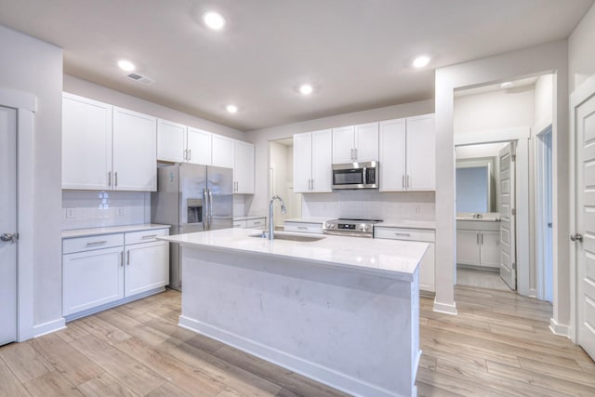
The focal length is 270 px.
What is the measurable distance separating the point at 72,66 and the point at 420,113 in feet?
14.2

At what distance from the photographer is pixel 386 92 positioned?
357 centimetres

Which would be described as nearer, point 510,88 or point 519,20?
point 519,20

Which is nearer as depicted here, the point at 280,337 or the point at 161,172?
the point at 280,337

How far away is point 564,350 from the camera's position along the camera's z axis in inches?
85.4

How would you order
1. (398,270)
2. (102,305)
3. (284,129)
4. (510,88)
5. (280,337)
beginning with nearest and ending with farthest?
(398,270) < (280,337) < (102,305) < (510,88) < (284,129)

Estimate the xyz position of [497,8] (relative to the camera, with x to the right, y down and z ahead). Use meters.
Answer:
(1.49, -1.41, 2.00)

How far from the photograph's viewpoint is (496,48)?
2541 millimetres

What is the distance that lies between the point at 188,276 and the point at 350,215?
2744 mm

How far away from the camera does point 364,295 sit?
1658 mm

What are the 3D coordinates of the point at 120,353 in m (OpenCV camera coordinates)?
(-1.42, 1.24, 2.15)

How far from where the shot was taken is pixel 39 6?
2.00 m

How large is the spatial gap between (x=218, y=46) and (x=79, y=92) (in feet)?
6.56

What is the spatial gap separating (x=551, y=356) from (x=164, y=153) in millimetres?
4629

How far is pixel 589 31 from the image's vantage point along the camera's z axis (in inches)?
79.7

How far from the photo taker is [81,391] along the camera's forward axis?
173 centimetres

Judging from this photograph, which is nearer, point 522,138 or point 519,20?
point 519,20

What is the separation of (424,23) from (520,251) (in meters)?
3.06

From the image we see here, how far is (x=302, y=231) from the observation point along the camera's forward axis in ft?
13.9

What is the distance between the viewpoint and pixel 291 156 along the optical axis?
6711 millimetres

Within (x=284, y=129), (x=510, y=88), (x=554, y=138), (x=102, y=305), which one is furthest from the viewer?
(x=284, y=129)

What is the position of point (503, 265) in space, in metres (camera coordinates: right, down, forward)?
(3.13, 1.02, 4.08)

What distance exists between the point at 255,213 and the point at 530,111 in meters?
4.57
